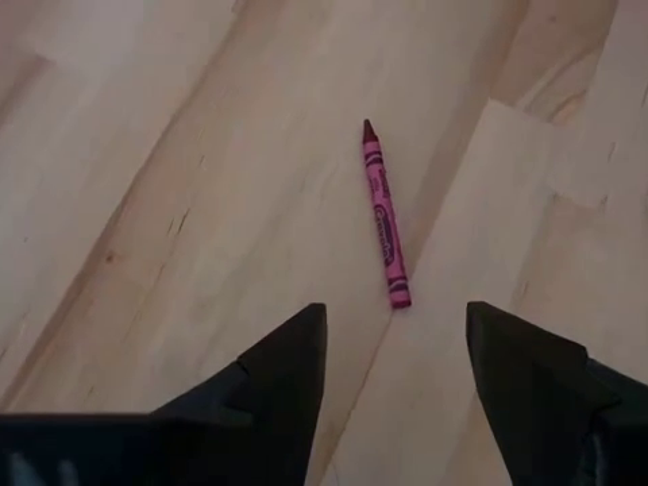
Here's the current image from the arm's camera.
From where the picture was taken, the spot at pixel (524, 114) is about 8.5 inches away.
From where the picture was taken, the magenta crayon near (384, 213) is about 8.0 inches away.
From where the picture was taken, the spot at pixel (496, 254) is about 7.9 inches away.
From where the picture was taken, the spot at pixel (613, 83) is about 8.6 inches away.
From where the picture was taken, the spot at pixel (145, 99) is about 8.9 inches away.
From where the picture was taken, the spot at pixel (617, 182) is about 8.1 inches away.
